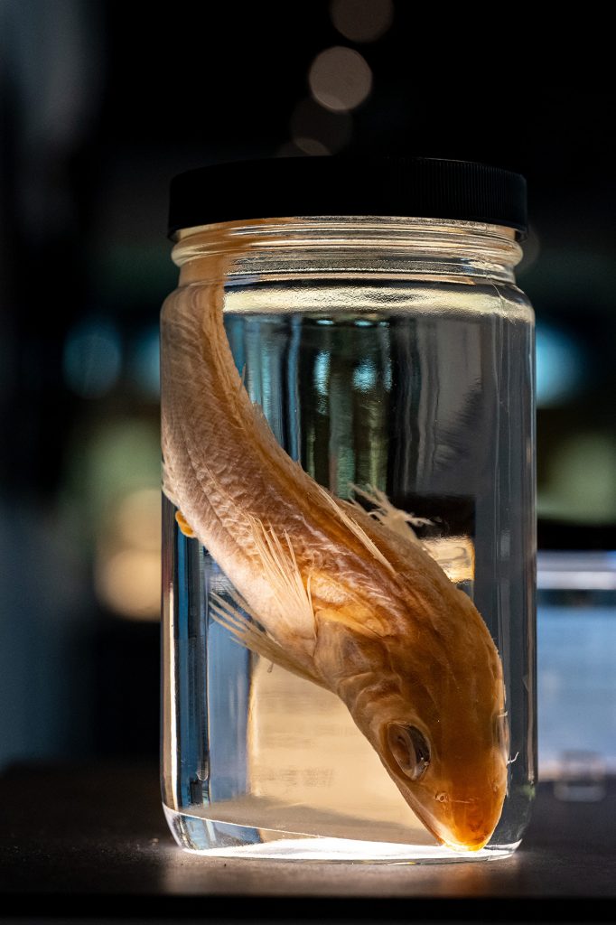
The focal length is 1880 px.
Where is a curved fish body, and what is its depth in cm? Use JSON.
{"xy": [333, 584], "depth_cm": 44.8}
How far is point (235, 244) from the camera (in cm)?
47.4
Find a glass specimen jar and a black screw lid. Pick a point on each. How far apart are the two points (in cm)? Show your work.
Glass specimen jar: pixel (350, 512), depth ~ 45.4 cm
Black screw lid: pixel (346, 191), depth ~ 45.3 cm
Difference in the image plane ~ 7.7 cm
Depth difference = 45.4 - 45.3 = 0.1 cm
Straight-line distance = sqrt(difference in the image plane**2 + depth difference**2) = sqrt(7.7**2 + 0.1**2) = 7.7 cm
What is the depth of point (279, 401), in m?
0.46
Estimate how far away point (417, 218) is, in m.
0.46
